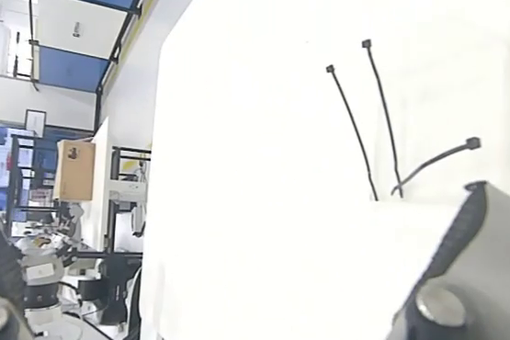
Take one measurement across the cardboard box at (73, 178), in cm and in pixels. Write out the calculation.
True size ≈ 30.5 cm
Edge pixels: (72, 200), (76, 142)
Size in the image = √((76 − 72)² + (200 − 142)²) = 58 px
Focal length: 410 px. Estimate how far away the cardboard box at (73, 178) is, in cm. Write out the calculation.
Depth = focal length × true size ÷ size in the image = 410 × 30.5 ÷ 58 = 215.6 cm
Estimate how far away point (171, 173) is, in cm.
76.6
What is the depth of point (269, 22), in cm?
46.6
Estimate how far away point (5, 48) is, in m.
5.162
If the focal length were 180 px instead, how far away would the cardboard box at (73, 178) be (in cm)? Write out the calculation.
Depth = focal length × true size ÷ size in the image = 180 × 30.5 ÷ 58 = 94.7 cm
